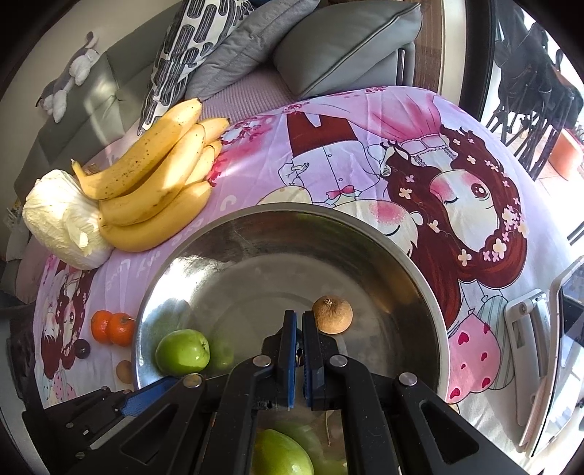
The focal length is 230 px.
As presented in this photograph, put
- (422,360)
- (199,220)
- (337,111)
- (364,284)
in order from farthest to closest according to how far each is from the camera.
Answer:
(337,111), (199,220), (364,284), (422,360)

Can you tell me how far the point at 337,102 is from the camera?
0.905 ft

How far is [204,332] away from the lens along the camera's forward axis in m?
0.172

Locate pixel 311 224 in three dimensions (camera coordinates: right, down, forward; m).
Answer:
(0.011, -0.024, 0.162)

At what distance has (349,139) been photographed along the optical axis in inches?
9.11

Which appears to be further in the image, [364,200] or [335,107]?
[335,107]

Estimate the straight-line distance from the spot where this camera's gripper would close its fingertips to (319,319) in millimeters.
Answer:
16

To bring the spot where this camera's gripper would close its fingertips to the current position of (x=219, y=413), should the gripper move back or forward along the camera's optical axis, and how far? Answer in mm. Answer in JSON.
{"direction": "back", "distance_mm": 78}

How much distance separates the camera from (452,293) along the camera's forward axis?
135 mm

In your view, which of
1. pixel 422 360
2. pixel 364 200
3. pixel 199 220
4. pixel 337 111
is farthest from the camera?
pixel 337 111

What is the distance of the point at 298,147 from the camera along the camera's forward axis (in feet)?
0.801

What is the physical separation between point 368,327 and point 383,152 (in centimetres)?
18.0

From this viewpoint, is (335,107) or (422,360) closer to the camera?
(422,360)

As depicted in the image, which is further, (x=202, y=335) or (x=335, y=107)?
(x=335, y=107)

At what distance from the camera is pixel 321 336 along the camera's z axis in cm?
9.9

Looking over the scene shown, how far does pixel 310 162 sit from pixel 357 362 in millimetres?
207

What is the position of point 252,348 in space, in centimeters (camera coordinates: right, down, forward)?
(-3.3, 6.8, 15.9)

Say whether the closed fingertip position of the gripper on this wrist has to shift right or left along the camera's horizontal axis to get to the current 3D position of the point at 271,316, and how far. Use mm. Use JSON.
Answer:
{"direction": "left", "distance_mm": 20}

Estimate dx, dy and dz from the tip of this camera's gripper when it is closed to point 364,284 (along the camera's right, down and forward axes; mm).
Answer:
(47, -17, 23)

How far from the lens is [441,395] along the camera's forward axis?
87 millimetres

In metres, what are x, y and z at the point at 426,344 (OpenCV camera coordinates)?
(0.078, 0.051, 0.110)

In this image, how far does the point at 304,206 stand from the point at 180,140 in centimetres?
16.9

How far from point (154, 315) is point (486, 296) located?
27.3 cm

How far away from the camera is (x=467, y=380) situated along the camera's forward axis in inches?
4.18

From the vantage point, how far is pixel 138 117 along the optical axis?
25.94 inches

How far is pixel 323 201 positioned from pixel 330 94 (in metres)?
0.267

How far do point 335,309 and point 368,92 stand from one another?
1.155 feet
